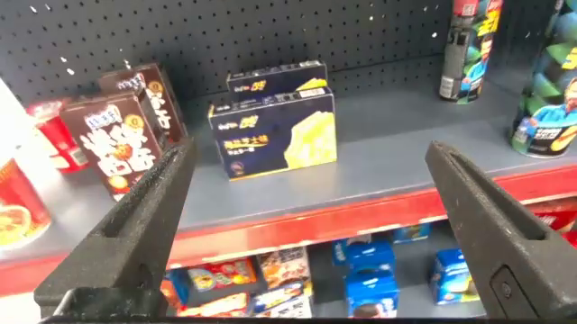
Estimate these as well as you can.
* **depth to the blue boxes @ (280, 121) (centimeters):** 36.4
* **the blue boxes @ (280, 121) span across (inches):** 4.0
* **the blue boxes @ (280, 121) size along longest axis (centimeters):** 15.3
